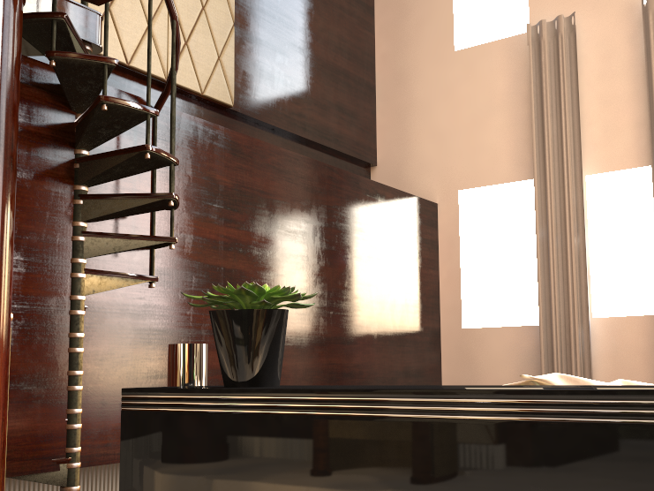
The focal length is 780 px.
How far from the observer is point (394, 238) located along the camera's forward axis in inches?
232

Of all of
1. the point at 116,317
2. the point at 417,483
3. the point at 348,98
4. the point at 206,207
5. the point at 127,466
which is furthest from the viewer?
the point at 348,98

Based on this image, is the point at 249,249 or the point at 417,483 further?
the point at 249,249

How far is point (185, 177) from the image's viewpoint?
4189 millimetres

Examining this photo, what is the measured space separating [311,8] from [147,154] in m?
3.33

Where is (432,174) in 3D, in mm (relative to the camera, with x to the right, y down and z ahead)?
(883, -596, 6570)

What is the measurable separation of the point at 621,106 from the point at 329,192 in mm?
2284

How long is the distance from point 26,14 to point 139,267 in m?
1.23

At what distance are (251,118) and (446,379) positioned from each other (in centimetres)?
256

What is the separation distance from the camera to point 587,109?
5.85 meters

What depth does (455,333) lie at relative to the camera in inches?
246

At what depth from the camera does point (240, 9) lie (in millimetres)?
5620

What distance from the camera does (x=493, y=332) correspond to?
606 centimetres

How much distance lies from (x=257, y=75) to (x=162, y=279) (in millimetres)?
2226

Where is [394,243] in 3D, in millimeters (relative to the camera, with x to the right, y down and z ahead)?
(512, -16, 5876)

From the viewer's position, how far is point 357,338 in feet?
17.5

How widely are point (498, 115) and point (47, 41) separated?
3.81 m

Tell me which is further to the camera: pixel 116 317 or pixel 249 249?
pixel 249 249

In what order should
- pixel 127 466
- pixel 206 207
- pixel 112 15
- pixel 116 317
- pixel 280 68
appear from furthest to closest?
pixel 280 68 > pixel 112 15 > pixel 206 207 > pixel 116 317 > pixel 127 466

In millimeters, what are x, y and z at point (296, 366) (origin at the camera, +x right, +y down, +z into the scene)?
(-189, 738, 4776)

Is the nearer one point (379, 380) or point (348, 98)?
point (379, 380)

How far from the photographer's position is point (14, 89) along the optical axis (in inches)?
119

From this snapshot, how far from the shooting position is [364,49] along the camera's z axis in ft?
22.8
